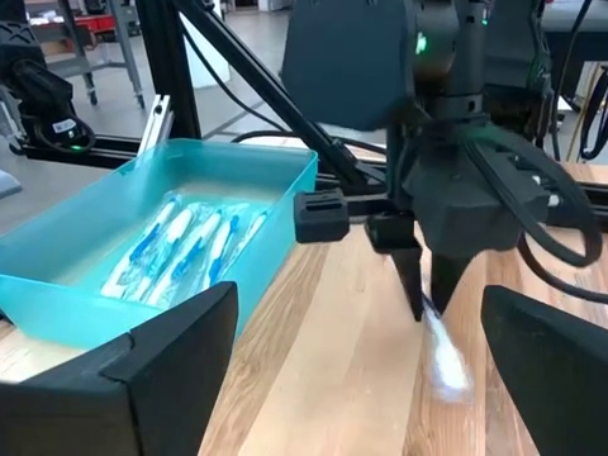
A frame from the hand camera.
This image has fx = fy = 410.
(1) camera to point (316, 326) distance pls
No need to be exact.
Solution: In camera coordinates, point (316, 326) has a depth of 31 centimeters.
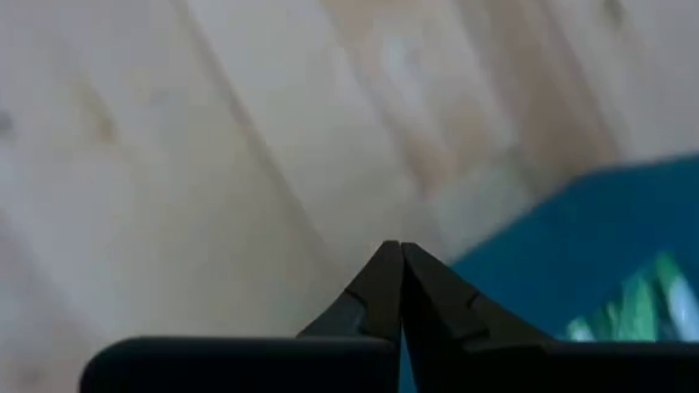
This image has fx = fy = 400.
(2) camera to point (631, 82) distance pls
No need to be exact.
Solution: In camera coordinates, point (631, 82) has a depth of 15 centimeters.
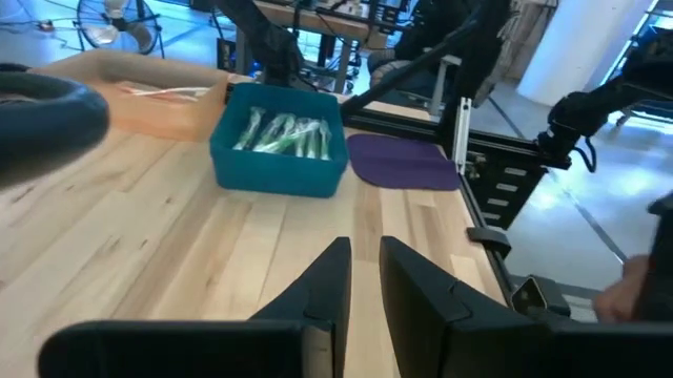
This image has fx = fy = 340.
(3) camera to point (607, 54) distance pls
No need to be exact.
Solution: In camera coordinates, point (607, 54) has a depth of 392 centimeters.
